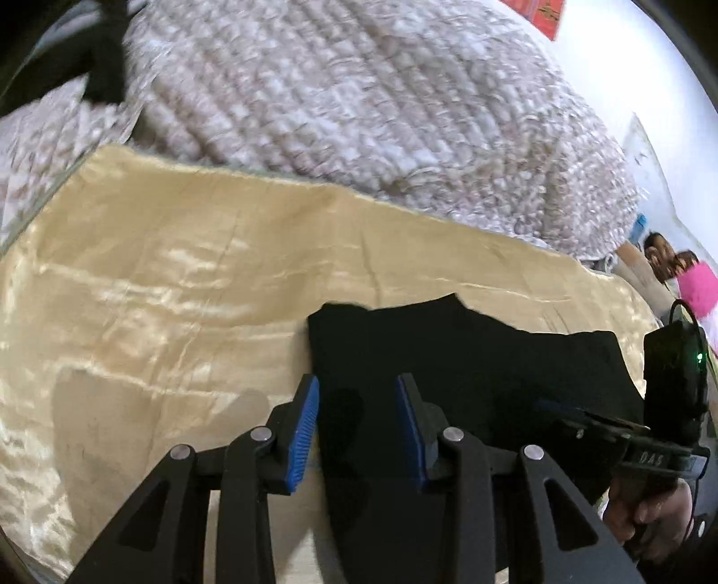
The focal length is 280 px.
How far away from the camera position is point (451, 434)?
7.7cm

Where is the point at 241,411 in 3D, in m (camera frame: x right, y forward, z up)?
(-0.067, 0.145, -0.061)

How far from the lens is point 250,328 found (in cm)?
19.0

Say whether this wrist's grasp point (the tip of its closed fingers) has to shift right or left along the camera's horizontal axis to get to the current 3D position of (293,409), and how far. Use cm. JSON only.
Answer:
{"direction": "left", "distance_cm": 2.1}

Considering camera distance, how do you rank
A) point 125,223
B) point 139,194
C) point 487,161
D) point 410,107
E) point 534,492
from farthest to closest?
point 487,161
point 410,107
point 139,194
point 125,223
point 534,492

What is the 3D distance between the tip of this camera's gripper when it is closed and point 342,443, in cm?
3.7

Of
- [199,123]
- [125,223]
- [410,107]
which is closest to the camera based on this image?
[125,223]

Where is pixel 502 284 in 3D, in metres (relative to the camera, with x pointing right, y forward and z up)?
(0.203, 0.341, 0.032)

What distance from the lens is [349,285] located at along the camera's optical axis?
9.75 inches

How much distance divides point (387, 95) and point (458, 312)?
36.7 cm

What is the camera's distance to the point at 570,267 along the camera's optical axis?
0.480 metres

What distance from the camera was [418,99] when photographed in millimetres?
351

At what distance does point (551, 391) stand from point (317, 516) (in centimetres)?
23.2

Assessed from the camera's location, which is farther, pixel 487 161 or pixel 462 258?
pixel 487 161

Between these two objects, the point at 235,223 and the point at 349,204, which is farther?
the point at 349,204

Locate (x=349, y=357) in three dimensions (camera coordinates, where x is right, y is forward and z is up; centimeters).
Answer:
(-0.4, 18.3, -3.4)

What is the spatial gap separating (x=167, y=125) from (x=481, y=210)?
606 mm

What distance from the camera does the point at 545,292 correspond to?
0.374m

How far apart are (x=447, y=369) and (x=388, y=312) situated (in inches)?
2.58

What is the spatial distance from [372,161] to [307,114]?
129mm

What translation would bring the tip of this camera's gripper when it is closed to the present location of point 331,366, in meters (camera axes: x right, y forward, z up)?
(-0.015, 0.046, -0.004)

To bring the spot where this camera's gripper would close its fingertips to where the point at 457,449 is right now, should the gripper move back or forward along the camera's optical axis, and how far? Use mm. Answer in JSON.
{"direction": "back", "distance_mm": 61}

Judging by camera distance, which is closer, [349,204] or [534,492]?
[534,492]

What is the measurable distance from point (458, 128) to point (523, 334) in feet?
1.146

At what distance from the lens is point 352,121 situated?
0.362 m

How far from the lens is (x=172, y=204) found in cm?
24.3

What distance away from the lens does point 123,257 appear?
17.8cm
